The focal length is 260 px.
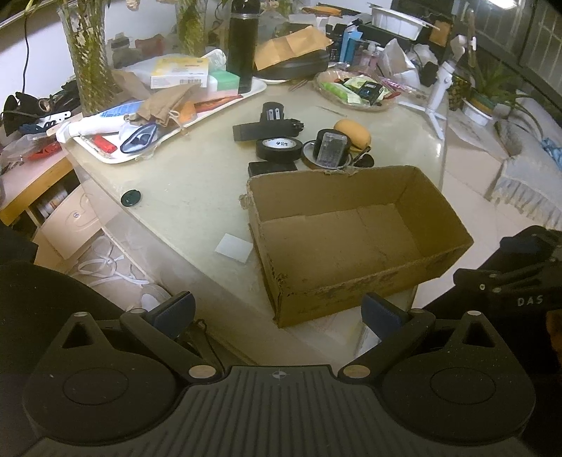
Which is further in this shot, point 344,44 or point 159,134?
point 344,44

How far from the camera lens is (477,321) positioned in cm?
7.2

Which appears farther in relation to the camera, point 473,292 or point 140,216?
point 140,216

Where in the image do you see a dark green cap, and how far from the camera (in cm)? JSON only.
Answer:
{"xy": [131, 198], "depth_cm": 31.8}

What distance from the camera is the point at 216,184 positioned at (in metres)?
0.358

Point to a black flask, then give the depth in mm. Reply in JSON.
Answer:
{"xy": [242, 46], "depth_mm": 456}

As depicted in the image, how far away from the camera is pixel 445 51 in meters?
0.941

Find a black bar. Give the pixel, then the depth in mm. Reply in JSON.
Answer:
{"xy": [260, 131], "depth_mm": 387}

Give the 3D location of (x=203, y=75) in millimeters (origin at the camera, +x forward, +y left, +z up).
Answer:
(403, 137, 292)

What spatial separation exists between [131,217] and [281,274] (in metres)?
0.214

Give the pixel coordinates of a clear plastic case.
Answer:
[330,148]

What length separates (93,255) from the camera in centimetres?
71.7

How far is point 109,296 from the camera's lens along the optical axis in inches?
25.73

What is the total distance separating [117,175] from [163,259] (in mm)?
159

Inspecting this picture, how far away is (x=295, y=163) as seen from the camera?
0.402 metres

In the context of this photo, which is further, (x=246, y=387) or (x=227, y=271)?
(x=227, y=271)

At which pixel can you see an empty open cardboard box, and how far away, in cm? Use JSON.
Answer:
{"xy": [351, 243], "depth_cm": 31.0}

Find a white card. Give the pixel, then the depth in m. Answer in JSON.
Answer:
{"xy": [234, 248], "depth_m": 0.296}

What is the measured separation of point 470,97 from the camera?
3.930 ft

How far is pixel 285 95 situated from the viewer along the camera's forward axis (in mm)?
570

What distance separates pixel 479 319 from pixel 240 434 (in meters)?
0.090

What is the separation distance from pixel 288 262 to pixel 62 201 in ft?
2.276

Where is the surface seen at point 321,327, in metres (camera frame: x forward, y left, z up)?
(0.247, -0.043, -0.093)
